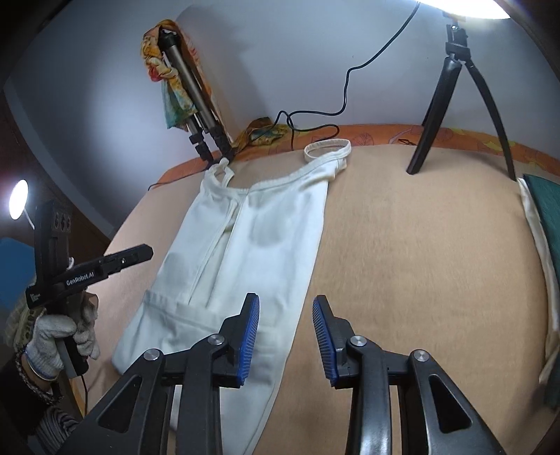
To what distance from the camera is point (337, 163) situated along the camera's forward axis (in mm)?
240

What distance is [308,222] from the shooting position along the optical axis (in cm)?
21.0

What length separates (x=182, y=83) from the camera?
0.941ft

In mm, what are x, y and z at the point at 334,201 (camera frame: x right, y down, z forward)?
(60, -45, 235)

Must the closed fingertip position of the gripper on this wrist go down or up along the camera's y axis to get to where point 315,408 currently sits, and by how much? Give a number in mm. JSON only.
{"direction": "down", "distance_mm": 85}

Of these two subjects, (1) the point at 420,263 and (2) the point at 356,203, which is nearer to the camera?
(1) the point at 420,263

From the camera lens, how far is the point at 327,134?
0.342 m

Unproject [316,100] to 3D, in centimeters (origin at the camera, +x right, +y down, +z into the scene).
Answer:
(6.4, -25.5, 32.3)

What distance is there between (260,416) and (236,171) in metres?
0.353

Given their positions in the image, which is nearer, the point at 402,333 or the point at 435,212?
the point at 402,333

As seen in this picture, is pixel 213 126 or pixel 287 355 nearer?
pixel 287 355

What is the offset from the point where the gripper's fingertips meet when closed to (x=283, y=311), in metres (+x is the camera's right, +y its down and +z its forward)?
(0.000, 0.023, 0.048)

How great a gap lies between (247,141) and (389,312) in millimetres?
399

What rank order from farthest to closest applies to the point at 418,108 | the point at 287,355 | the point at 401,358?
the point at 418,108 → the point at 287,355 → the point at 401,358

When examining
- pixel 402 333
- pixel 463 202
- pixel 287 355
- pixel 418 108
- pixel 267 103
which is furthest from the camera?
pixel 267 103

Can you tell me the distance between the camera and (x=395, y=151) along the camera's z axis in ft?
0.844

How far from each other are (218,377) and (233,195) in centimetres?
24.2

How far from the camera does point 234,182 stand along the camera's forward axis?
0.335 metres

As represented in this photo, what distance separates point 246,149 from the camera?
1.316 feet

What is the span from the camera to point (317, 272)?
0.190 meters

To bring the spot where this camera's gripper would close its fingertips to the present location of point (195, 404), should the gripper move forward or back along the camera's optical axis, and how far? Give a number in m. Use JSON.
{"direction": "back", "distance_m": 0.082}

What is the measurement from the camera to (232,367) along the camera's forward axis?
6.7cm

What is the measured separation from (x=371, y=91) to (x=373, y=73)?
35 millimetres

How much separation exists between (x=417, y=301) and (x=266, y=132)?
389 millimetres

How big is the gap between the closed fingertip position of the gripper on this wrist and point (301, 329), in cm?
5.0

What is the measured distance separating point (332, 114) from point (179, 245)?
1.123ft

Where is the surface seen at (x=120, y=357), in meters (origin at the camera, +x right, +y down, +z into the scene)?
(-0.200, 0.143, 0.181)
